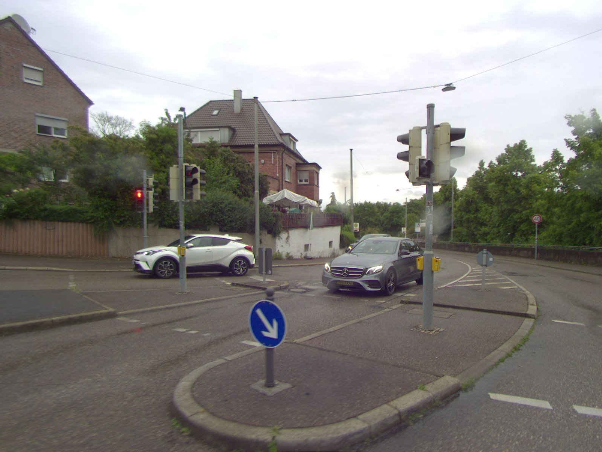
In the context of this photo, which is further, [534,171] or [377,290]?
[534,171]

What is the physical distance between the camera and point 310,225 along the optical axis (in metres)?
24.5

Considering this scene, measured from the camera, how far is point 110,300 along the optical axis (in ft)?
29.3

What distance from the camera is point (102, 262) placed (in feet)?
57.4

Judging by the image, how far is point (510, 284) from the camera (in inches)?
464

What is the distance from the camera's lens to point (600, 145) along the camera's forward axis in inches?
826

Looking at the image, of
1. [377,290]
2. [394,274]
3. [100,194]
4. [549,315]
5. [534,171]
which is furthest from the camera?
[534,171]

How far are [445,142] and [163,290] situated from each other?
27.9 ft

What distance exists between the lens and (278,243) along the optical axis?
2303 cm

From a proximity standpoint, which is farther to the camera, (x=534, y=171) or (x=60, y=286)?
(x=534, y=171)

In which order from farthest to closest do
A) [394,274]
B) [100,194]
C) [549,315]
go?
[100,194] > [394,274] > [549,315]

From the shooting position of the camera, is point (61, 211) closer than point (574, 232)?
Yes

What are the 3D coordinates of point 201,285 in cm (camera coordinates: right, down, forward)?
(-306, 178, 1167)

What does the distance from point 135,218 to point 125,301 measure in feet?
35.5

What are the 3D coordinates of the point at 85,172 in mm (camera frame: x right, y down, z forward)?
(-9832, -2328, 17472)

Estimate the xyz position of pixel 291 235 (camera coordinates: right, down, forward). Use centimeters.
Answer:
(-56, 58, 2393)

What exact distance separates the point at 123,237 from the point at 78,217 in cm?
215

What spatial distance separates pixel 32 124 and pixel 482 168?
135ft

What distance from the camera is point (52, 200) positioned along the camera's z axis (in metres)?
21.4

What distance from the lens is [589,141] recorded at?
73.1ft

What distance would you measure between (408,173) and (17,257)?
755 inches

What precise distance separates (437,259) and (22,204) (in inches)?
761

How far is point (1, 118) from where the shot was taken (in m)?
23.8
